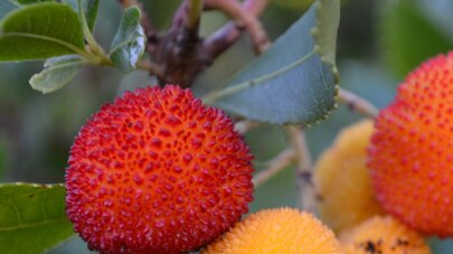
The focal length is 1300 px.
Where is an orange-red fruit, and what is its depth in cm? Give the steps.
Location: (156, 176)
Endpoints: (66, 207), (245, 144)
Span in the image = sqrt((245 - 66)**2 + (207 - 144)**2) = 190 px
Actual span ~ 2.0 cm
Distance = focal length * actual span / span in the image = 1300 * 2.0 / 190 = 13.7 cm
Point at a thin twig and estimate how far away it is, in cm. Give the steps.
Location: (303, 170)
Endpoints: (295, 127), (311, 213)
Span in the image = sqrt((311 - 295)**2 + (213 - 127)**2) = 87 px
Actual span ~ 1.1 cm
Distance = focal length * actual span / span in the image = 1300 * 1.1 / 87 = 16.4 cm
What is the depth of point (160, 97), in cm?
14.2
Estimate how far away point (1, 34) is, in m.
0.132
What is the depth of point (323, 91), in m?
0.143
